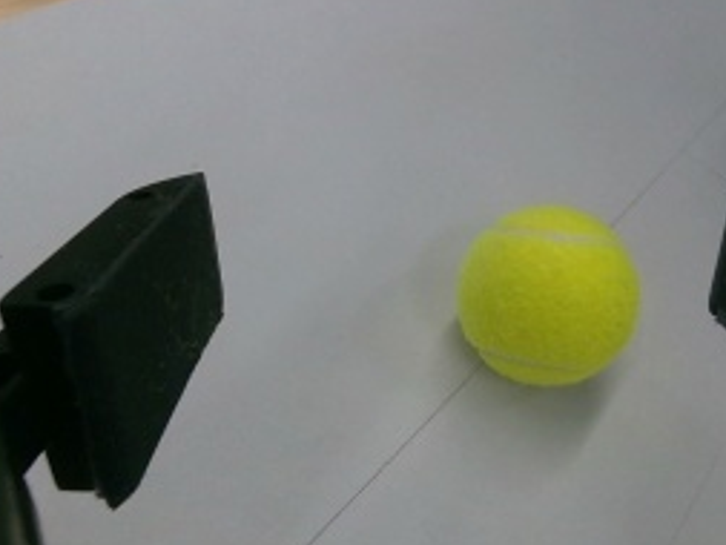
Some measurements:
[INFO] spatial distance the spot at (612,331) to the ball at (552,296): 0.025 m
